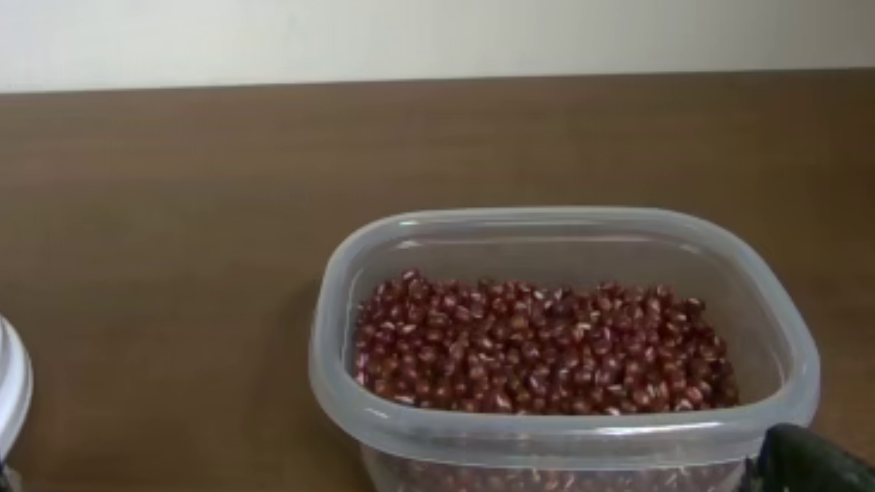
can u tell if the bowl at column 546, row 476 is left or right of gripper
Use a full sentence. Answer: From the hand's current position, the bowl at column 546, row 476 is to the right.
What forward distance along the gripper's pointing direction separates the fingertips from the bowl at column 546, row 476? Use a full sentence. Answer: The forward distance from the fingertips along the gripper's pointing direction to the bowl at column 546, row 476 is 10.4cm.
